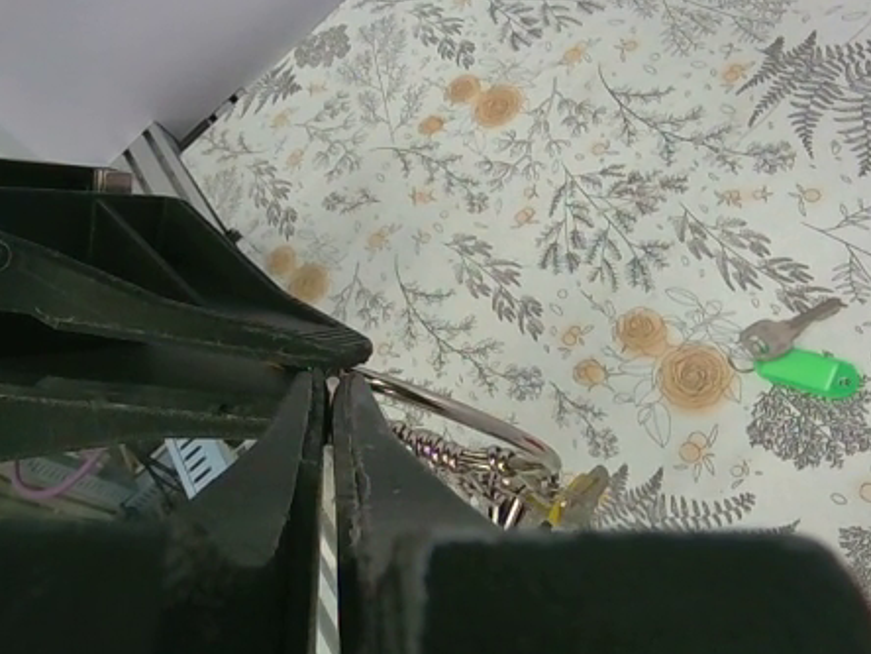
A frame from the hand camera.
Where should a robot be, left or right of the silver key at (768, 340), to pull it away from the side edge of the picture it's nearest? left
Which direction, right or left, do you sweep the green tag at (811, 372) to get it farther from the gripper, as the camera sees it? right
